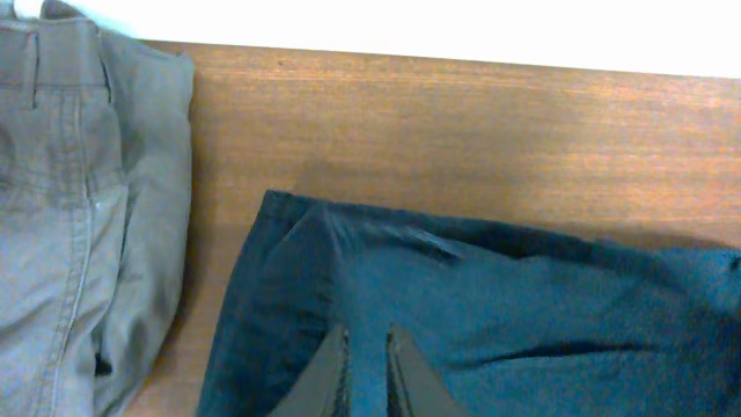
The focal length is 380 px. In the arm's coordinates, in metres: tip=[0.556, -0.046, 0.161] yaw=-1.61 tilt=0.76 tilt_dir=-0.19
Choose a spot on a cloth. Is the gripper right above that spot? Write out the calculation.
Cloth: pixel (96, 90)
Going straight down, the gripper lands at: (335, 330)
Offset right in the picture: about -0.155 m
Offset up in the picture: about 0.141 m
Picture right, in the arm's axes = (cos(yaw), sin(yaw)) = (cos(-1.61), sin(-1.61)) = (-0.039, -0.999)
Picture up, in the arm's axes = (-sin(yaw), cos(yaw)) = (0.999, -0.039)
Move = offset right * picture right + offset up * picture up = -0.155 * (-0.039, -0.999) + 0.141 * (0.999, -0.039) = (0.147, 0.149) m
Goal = tip + move = (0.556, -0.046) + (0.147, 0.149) = (0.703, 0.103) m
Length of the move = sqrt(0.147^2 + 0.149^2) = 0.209 m
Lined up (within 0.02 m)? 0.209 >= 0.02, so no
